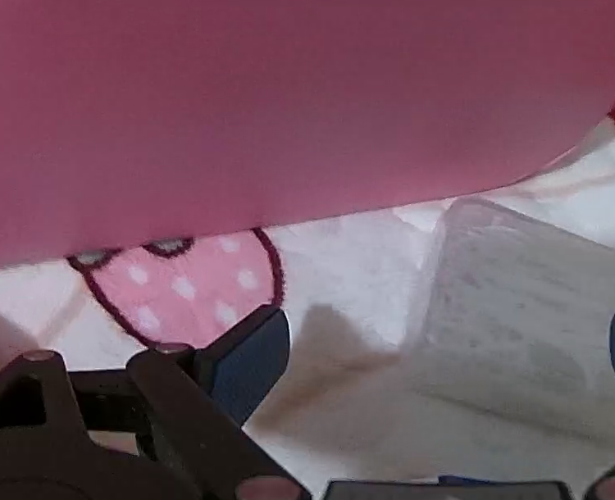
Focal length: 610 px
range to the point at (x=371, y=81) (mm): 140
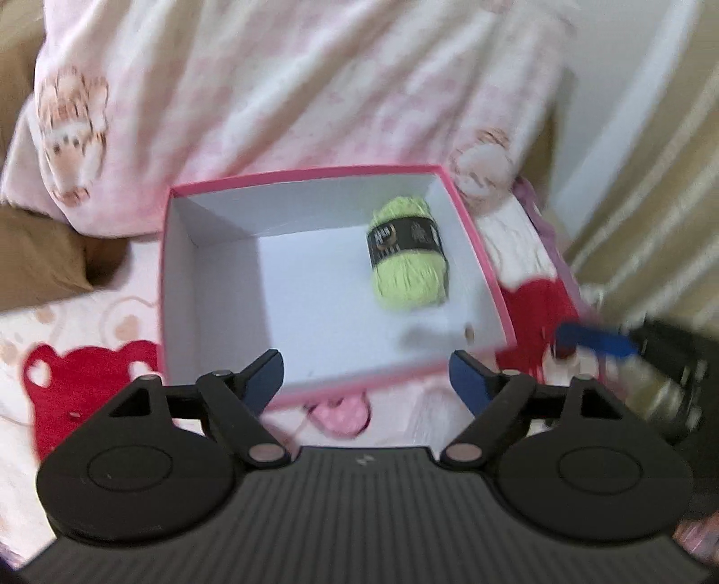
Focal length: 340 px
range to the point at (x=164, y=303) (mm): 259
